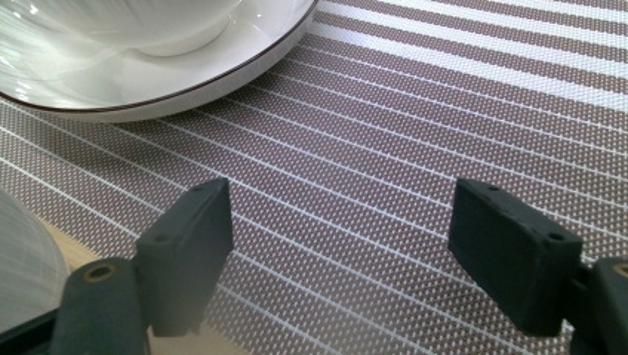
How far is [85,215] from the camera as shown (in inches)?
5.25

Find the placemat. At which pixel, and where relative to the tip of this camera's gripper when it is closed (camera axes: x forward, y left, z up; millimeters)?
[413,111], offset (36, -38, 36)

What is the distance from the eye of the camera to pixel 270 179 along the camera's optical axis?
0.135 metres

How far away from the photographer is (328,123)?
149mm

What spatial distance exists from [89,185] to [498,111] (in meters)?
0.185

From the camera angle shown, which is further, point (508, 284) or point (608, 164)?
point (608, 164)

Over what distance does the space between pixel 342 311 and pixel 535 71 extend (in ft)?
0.479

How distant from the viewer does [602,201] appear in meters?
0.119

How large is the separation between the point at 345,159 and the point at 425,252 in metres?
0.049

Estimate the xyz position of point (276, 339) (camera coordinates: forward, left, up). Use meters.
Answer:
(0.103, 0.012, -0.053)

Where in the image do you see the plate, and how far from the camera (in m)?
[184, 73], 0.163 m

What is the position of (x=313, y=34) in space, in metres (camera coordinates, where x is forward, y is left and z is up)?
(0.185, 0.000, 0.082)

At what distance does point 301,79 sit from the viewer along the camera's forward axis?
0.166 m

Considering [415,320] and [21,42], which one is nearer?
[415,320]

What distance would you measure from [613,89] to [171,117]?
0.208 metres

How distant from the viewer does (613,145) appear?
131 millimetres

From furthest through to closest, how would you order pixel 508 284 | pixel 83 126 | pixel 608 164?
pixel 83 126 > pixel 608 164 > pixel 508 284

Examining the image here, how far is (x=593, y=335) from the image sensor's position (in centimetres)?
5.8

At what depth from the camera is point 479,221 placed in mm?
80
